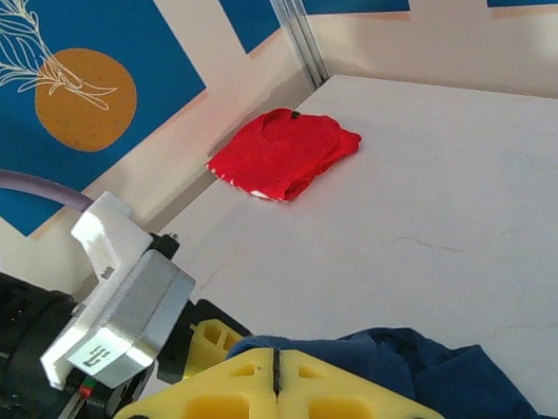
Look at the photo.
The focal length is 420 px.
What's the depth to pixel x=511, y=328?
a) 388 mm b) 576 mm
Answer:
a
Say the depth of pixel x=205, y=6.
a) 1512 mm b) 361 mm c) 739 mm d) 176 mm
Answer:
c
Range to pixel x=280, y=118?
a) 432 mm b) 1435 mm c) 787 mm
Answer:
c
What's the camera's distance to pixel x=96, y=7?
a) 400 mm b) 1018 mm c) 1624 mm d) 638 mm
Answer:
d
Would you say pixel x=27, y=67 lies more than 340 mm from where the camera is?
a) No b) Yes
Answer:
b
